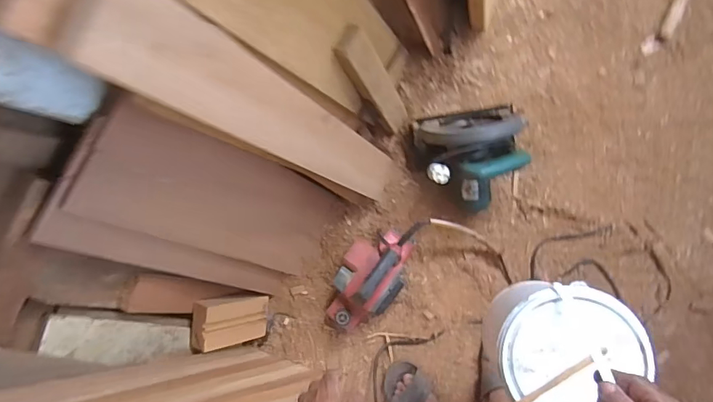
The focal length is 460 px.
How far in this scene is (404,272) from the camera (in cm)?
113.1

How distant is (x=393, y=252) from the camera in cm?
104.6

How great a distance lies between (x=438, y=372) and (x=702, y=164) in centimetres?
79.6

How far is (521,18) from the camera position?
1113 millimetres

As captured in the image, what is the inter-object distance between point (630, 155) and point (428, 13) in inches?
23.00

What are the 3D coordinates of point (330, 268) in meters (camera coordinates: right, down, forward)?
(-0.066, 0.170, 1.152)

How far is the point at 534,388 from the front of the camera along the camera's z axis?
1.848 feet

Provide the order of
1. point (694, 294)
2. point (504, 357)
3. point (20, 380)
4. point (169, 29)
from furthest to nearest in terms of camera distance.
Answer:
point (694, 294) > point (20, 380) > point (504, 357) > point (169, 29)

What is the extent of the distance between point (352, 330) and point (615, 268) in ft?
2.122

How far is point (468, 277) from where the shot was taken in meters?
1.104

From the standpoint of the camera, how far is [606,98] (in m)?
1.092

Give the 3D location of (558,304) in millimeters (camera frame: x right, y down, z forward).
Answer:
(250, 129, 567)

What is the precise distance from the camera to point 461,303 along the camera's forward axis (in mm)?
1109

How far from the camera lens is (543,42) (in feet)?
3.657

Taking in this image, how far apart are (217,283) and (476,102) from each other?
756 mm

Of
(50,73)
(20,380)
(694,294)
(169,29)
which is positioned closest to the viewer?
(169,29)

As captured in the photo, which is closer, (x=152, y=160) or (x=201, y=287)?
(x=152, y=160)

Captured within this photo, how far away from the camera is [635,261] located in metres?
1.079

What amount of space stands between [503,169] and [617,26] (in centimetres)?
49.7

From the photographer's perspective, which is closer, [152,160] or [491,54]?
[152,160]

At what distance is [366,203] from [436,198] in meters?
0.169

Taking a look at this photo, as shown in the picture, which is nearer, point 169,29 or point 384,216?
point 169,29

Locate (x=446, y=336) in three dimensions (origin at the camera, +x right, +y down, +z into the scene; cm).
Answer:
(21.8, 32.8, 110.5)
